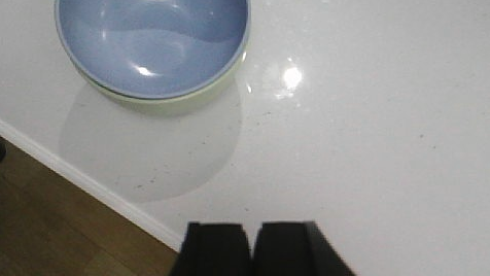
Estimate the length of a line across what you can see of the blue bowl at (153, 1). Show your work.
Real span ≈ 13.5 cm
Edge pixels: (56, 13), (248, 13)
Span in the image = 248 − 56 = 192 px
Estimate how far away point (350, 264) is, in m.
0.348
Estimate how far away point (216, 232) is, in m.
0.107
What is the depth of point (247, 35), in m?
0.362
